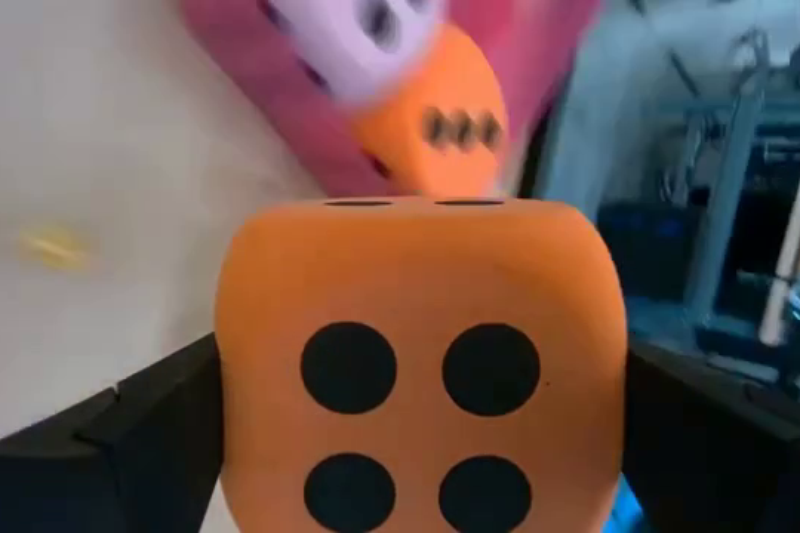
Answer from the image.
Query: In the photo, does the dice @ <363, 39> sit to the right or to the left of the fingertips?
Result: Left.
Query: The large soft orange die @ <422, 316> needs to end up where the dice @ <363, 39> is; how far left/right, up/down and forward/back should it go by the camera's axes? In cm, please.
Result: Left by 1.2 cm, up by 9.5 cm, forward by 9.9 cm.
